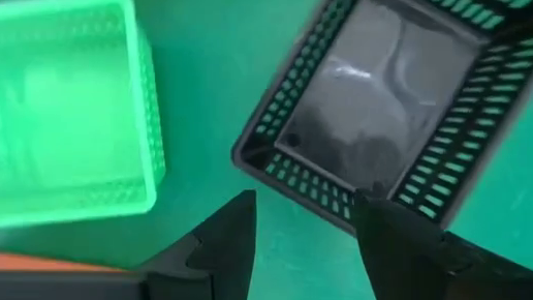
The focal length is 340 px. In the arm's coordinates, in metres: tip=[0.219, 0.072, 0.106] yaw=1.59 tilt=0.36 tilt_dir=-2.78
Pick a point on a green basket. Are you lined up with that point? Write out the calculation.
Green basket: pixel (51, 144)
Spot straight below the gripper: (307, 174)
Offset right in the image: about -0.177 m
Offset up in the image: about 0.015 m
Image right, in the arm's axes = (cos(yaw), sin(yaw)) = (cos(1.59), sin(1.59)) = (-0.019, 1.000)
Image up, in the arm's axes = (-sin(yaw), cos(yaw)) = (-1.000, -0.019)
Move = offset right * image right + offset up * image up = -0.177 * (-0.019, 1.000) + 0.015 * (-1.000, -0.019) = (-0.012, -0.177) m
New position = tip + move = (0.219, 0.072) + (-0.012, -0.177) = (0.207, -0.105) m
Length of the move = sqrt((-0.012)^2 + (-0.177)^2) = 0.177 m
Lined up (within 0.02 m)? 0.177 >= 0.02, so no
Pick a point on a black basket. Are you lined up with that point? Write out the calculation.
Black basket: pixel (505, 8)
Spot straight below the gripper: (307, 174)
Offset right in the image: about 0.106 m
Offset up in the image: about 0.092 m
Image right, in the arm's axes = (cos(yaw), sin(yaw)) = (cos(1.59), sin(1.59)) = (-0.019, 1.000)
Image up, in the arm's axes = (-sin(yaw), cos(yaw)) = (-1.000, -0.019)
Move = offset right * image right + offset up * image up = 0.106 * (-0.019, 1.000) + 0.092 * (-1.000, -0.019) = (-0.094, 0.104) m
New position = tip + move = (0.219, 0.072) + (-0.094, 0.104) = (0.125, 0.176) m
Length of the move = sqrt((-0.094)^2 + 0.104^2) = 0.140 m
Lined up (within 0.02 m)? 0.140 >= 0.02, so no
